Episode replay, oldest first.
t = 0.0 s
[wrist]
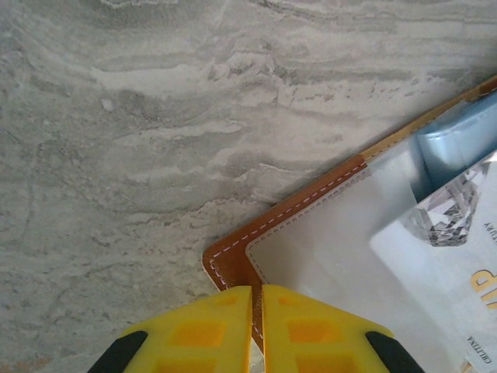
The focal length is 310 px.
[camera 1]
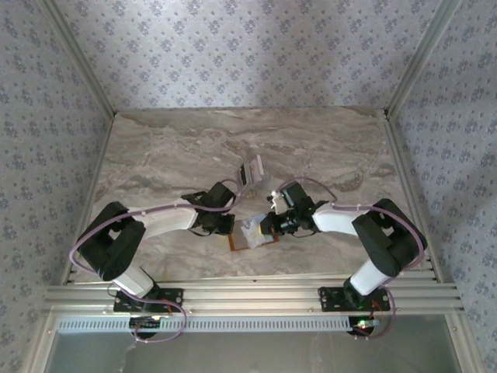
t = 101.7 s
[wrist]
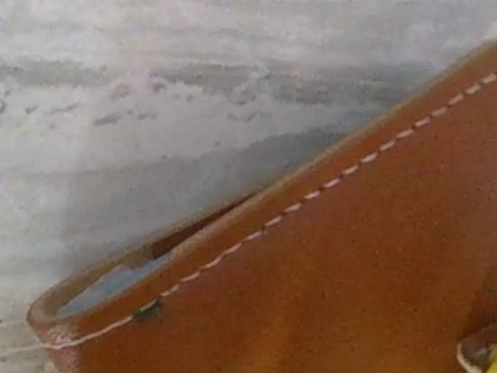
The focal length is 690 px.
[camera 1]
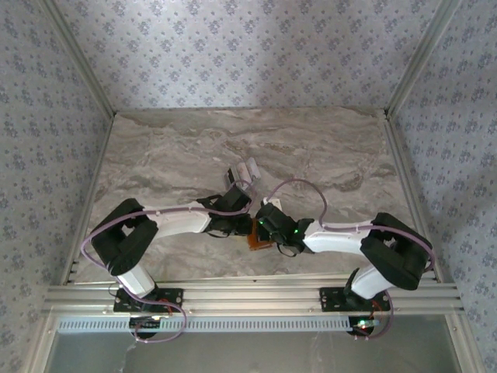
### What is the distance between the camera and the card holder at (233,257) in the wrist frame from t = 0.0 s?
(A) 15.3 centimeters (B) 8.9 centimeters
B

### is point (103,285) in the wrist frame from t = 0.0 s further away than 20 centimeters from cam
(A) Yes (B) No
B

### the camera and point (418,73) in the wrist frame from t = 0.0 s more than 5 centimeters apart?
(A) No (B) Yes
B

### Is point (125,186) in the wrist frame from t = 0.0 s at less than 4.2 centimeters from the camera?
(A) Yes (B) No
B

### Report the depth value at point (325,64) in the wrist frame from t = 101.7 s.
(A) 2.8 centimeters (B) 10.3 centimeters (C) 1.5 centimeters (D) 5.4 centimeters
B

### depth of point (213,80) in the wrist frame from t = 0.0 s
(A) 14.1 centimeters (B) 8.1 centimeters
B

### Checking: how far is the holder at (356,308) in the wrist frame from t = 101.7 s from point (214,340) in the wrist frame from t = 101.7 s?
2.0 centimeters

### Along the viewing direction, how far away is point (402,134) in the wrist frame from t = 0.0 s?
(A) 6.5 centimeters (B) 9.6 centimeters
B

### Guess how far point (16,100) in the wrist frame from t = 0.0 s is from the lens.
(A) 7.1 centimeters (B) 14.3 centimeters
A

